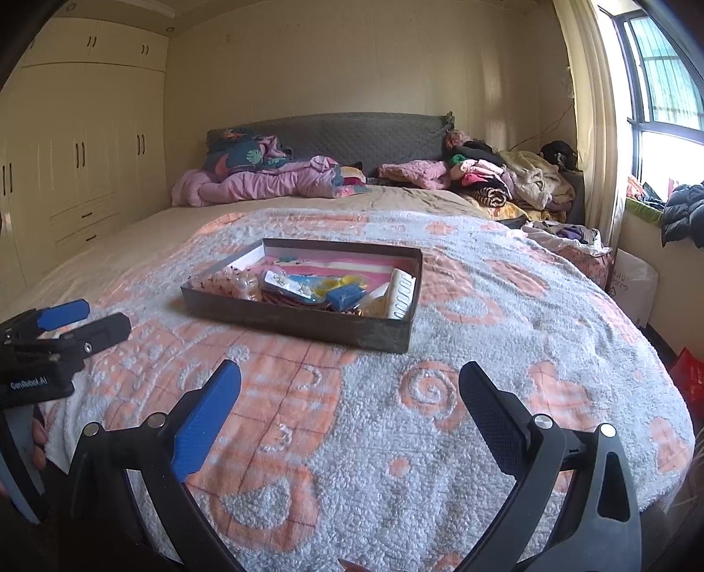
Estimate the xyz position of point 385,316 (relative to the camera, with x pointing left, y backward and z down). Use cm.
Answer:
(-3.5, -26.3, 2.7)

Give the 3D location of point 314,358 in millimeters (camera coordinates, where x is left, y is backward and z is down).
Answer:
(34, -255, 68)

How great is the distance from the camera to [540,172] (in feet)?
4.183

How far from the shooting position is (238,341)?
273 mm

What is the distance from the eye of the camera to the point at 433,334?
281mm

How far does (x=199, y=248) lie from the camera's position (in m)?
0.592

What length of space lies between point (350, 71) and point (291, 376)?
2.515 metres

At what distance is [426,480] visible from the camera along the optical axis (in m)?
0.142

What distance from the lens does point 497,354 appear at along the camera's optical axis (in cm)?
24.2

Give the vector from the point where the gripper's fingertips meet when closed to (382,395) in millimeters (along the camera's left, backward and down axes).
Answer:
(-27, -86, 53)

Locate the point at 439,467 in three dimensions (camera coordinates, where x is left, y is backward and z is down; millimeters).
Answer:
(-62, -150, 123)

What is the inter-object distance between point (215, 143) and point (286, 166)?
2.628 feet

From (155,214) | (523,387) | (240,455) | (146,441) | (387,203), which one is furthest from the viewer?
(155,214)

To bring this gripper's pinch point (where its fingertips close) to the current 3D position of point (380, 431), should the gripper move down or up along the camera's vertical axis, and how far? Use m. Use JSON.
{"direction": "down", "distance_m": 0.071}

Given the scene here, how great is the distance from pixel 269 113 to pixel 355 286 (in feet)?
7.945

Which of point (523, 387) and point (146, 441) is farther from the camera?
point (523, 387)

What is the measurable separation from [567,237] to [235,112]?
9.148 feet

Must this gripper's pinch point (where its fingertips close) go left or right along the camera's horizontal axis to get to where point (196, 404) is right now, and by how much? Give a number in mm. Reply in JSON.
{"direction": "left", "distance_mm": 50}

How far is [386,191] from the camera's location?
1494 millimetres

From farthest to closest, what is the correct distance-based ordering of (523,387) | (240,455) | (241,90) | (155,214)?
(241,90), (155,214), (523,387), (240,455)

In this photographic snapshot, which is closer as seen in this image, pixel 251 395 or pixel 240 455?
pixel 240 455

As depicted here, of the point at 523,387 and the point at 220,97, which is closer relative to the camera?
the point at 523,387

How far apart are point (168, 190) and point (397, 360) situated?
3.189 meters

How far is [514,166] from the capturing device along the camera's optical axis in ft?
4.679

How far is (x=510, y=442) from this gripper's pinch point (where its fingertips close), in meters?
0.084

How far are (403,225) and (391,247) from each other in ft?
1.005

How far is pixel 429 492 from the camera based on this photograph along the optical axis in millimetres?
134
